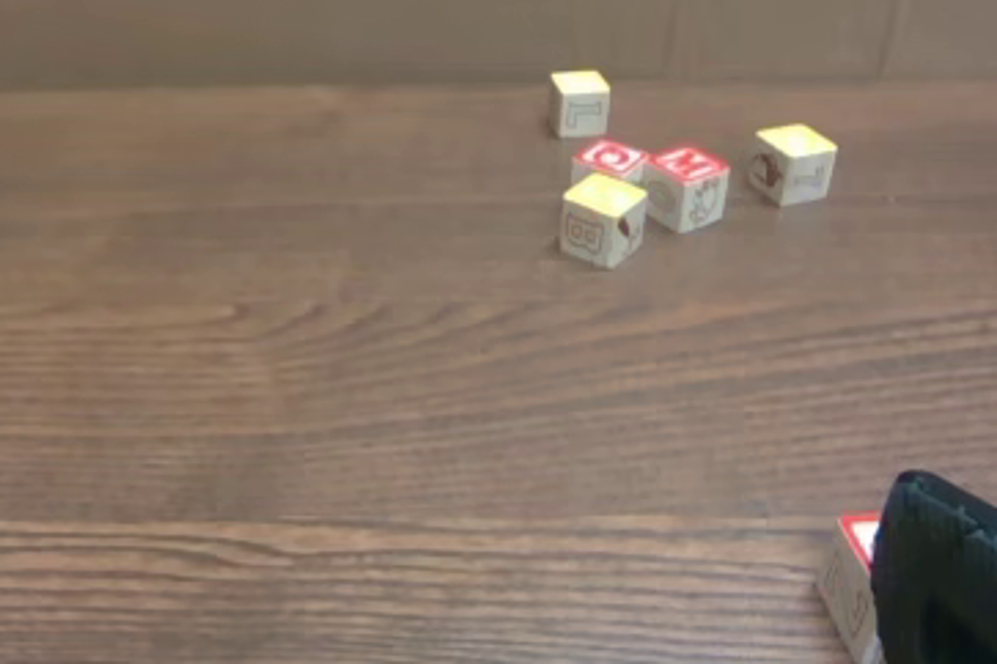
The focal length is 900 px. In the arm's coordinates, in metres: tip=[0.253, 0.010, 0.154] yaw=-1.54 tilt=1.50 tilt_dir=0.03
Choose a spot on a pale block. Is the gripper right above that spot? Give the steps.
Pale block: at (682, 174)
Where the gripper would land: below the image
Error right in the image ≈ 0.139 m
Error up in the image ≈ 0.320 m
Image right, in the arm's axes = (cos(yaw), sin(yaw)) = (cos(-1.54), sin(-1.54)) = (0.031, -1.000)
Image up, in the arm's axes = (-sin(yaw), cos(yaw)) = (1.000, 0.031)
Move = error right × image right + error up × image up = 0.139 × (0.031, -1.000) + 0.320 × (1.000, 0.031) = (0.324, -0.129) m
New position = tip + move = (0.253, 0.010) + (0.324, -0.129) = (0.577, -0.119) m
Length of the move = √(0.324² + (-0.129)²) = 0.349 m
Lined up (within 0.02 m)? 0.349 ≥ 0.02, so no
